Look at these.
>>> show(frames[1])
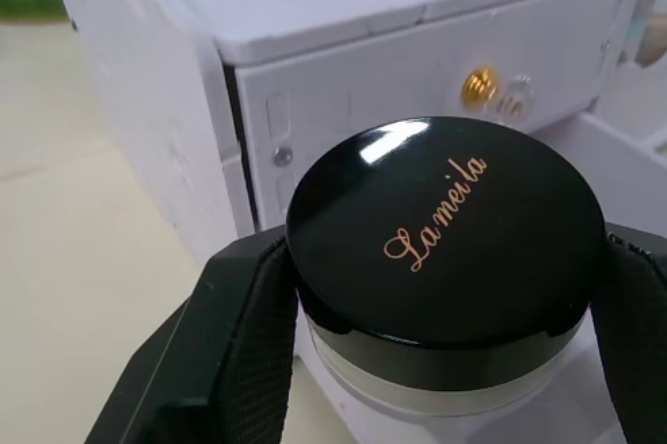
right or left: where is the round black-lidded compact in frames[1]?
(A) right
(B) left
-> A
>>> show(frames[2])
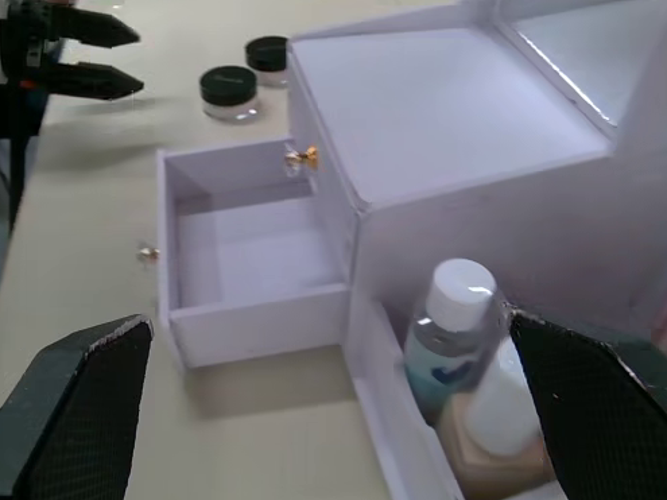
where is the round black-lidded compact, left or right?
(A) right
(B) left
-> B
